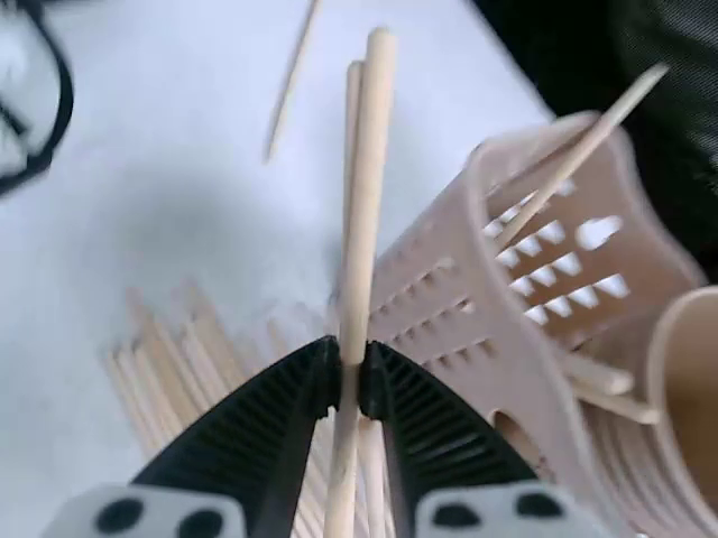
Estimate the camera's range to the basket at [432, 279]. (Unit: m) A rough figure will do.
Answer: Looks like 0.20m.
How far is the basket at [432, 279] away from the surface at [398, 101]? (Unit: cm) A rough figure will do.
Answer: Roughly 21cm.
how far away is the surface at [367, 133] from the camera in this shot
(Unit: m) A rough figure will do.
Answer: It's roughly 0.11m from the lens.
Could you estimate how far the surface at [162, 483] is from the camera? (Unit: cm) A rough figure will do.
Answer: Roughly 8cm.
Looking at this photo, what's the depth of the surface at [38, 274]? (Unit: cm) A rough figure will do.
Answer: Close to 26cm.
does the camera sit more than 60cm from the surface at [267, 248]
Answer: No
